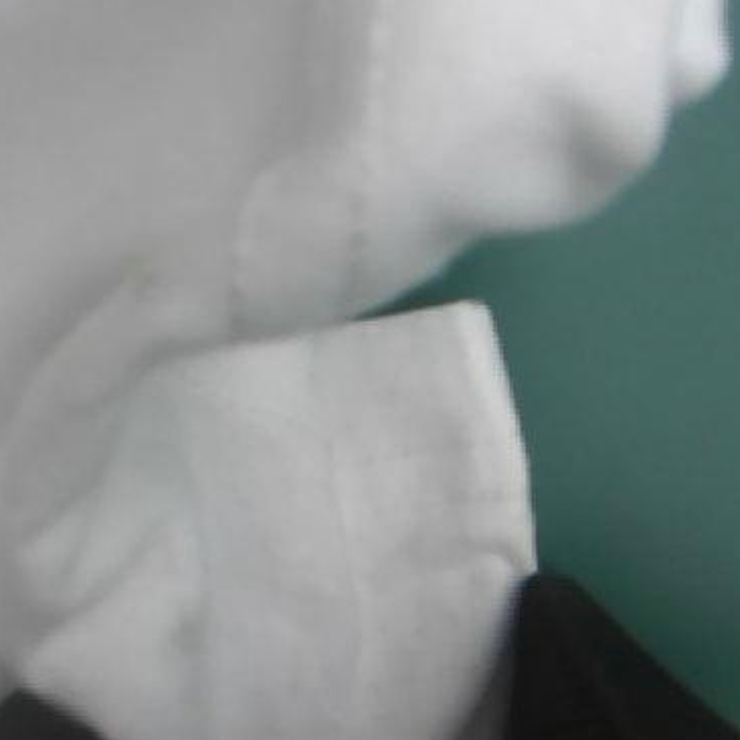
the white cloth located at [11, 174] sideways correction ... Left 0.044 meters
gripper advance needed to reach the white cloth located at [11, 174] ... 0.025 meters
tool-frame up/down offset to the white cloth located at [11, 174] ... Up 0.053 meters
